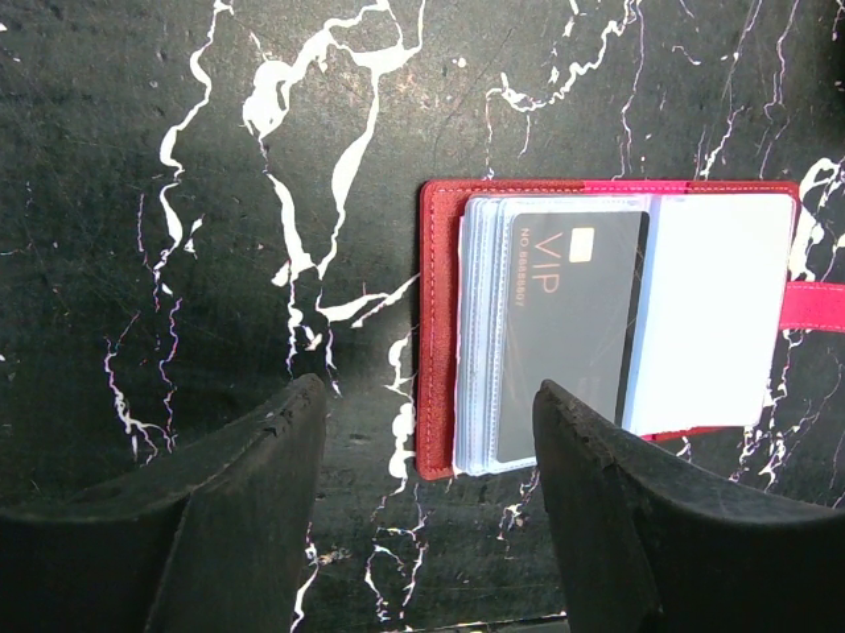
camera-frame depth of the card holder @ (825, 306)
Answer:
about 9.4 inches
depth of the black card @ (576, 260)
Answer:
about 7.3 inches
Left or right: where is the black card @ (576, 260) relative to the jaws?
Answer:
right
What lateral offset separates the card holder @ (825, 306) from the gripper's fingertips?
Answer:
right: 6.6 inches
